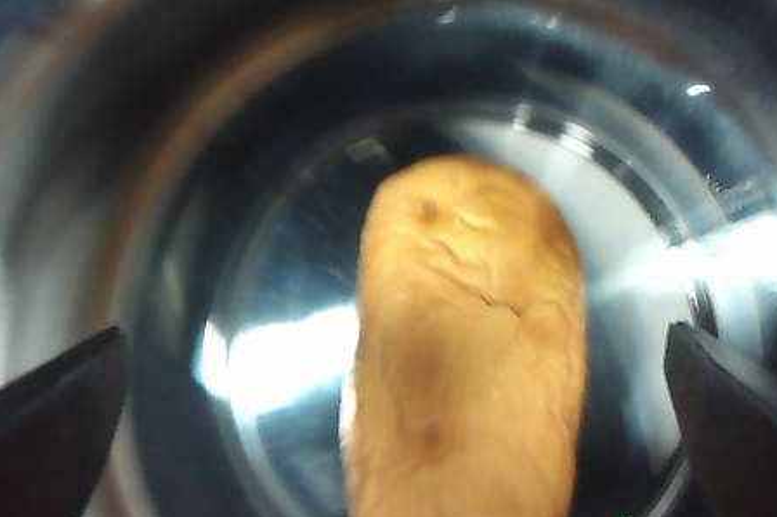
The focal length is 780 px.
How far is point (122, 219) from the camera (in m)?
0.189
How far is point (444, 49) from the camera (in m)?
0.201
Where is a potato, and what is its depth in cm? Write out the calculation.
Pixel: (467, 359)
Edge pixels: (353, 360), (585, 384)
Apparent span = sqrt((585 - 353)**2 + (384 - 360)**2) = 233 px
Real span ~ 4.5 cm
Depth = focal length * real span / apparent span = 780 * 4.5 / 233 = 15.1 cm
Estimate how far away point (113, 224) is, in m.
0.187
